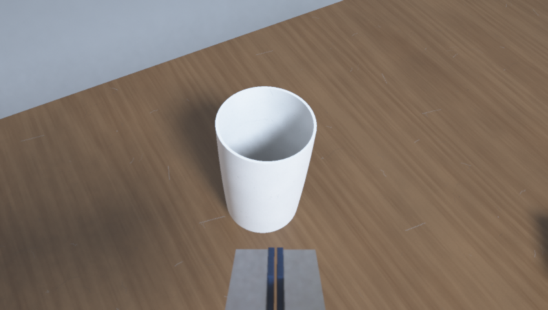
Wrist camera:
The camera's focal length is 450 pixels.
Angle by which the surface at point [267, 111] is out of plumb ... 1 deg
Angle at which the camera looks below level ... 53 deg
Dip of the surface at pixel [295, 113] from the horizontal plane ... 89 deg
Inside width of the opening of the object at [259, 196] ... 5 centimetres
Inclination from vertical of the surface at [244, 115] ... 1 deg
